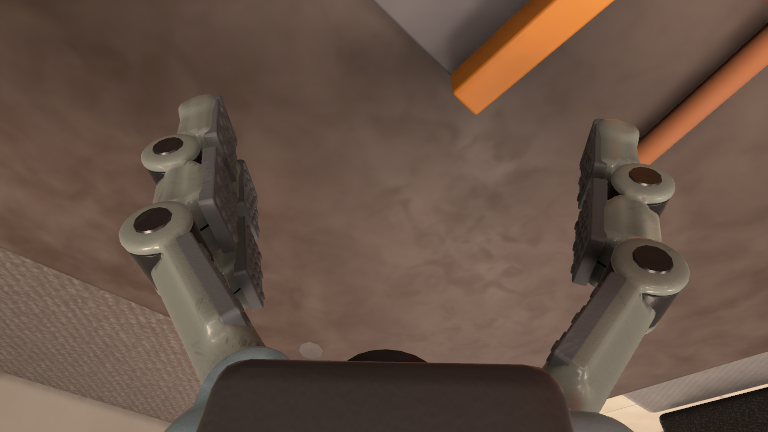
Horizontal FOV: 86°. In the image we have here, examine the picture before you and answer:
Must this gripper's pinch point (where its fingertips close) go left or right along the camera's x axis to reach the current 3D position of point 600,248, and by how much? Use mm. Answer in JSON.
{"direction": "right", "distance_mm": 43}

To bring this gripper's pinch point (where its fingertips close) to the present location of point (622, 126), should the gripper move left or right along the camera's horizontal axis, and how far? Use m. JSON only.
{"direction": "right", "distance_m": 0.065}

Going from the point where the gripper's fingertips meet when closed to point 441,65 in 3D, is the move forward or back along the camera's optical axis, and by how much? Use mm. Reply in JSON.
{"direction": "forward", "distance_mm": 87}

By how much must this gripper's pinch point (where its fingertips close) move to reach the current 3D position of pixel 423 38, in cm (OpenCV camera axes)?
(1.3, -7.1, 7.7)

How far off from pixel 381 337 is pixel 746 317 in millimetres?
359

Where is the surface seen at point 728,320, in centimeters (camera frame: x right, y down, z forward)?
(33.6, 10.2, 40.2)

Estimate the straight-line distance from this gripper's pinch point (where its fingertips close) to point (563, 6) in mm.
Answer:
109

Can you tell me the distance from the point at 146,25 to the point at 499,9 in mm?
196

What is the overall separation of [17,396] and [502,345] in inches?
118.69

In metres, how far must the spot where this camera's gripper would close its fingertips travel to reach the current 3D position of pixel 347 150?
0.149

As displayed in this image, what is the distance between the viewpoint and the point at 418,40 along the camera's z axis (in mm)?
221

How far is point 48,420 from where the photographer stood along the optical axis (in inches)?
92.76

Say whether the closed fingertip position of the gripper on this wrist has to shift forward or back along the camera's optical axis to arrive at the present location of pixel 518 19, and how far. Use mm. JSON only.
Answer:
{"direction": "forward", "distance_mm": 58}

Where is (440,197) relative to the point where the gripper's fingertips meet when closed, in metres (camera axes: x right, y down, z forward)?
(0.034, 0.010, 0.169)

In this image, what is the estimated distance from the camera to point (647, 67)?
0.778 feet

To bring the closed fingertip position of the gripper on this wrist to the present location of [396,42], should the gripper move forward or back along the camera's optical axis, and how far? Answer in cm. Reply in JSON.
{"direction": "forward", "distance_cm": 9.1}

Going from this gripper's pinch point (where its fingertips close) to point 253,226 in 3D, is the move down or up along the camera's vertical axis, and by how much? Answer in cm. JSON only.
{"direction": "down", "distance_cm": 2.8}

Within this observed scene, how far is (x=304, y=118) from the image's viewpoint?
0.271m

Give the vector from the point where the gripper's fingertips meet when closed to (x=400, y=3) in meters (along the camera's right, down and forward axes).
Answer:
(0.000, -0.084, 0.066)

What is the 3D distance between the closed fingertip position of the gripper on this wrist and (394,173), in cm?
15.5
